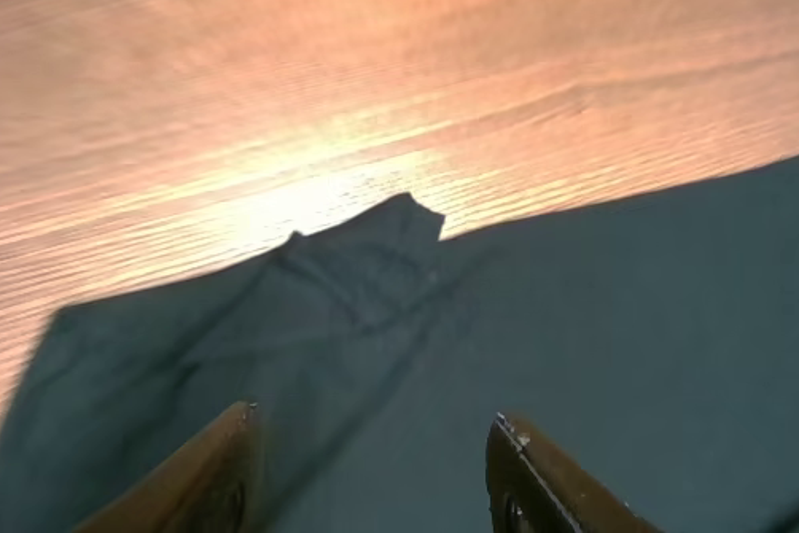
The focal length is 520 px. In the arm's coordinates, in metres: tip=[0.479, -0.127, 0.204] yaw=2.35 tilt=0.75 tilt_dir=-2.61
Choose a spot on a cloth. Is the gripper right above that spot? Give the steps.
Cloth: at (661, 319)
Where the gripper would land: (294, 401)
Offset right in the image ≈ 0.247 m
Offset up in the image ≈ 0.055 m
Image right, in the arm's axes = (cos(yaw), sin(yaw)) = (cos(2.35), sin(2.35)) = (-0.703, 0.711)
Image up, in the arm's axes = (-sin(yaw), cos(yaw)) = (-0.711, -0.703)
Move = offset right × image right + offset up × image up = 0.247 × (-0.703, 0.711) + 0.055 × (-0.711, -0.703) = (-0.213, 0.137) m
Goal = tip + move = (0.479, -0.127) + (-0.213, 0.137) = (0.266, 0.010) m
Distance to move = √((-0.213)² + 0.137²) = 0.253 m
Lined up (within 0.02 m)? 0.253 ≥ 0.02, so no
